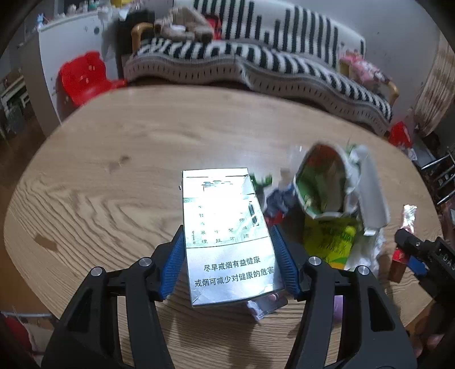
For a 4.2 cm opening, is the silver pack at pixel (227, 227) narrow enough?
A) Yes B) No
B)
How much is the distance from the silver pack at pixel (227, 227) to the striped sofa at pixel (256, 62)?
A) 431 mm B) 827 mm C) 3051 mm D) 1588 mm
B)
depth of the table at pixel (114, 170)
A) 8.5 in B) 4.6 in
A)
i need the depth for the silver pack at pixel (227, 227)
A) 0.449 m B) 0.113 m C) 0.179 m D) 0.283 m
B)
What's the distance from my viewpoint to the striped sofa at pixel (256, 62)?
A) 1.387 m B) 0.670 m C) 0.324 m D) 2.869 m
B)
